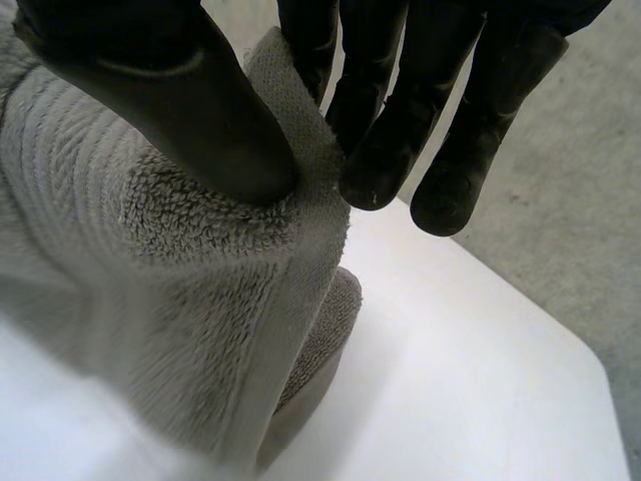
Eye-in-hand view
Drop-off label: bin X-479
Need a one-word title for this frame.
Towel
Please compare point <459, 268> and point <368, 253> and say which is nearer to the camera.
Point <368, 253>.
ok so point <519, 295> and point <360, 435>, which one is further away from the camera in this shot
Point <519, 295>.
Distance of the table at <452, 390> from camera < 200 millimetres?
No.
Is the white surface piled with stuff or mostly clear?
mostly clear
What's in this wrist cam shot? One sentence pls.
Black gripper fingers are at a grey towel's edge over a smooth white surface, with a grey floor beyond.
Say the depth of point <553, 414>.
384 millimetres.
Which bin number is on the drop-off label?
X-479
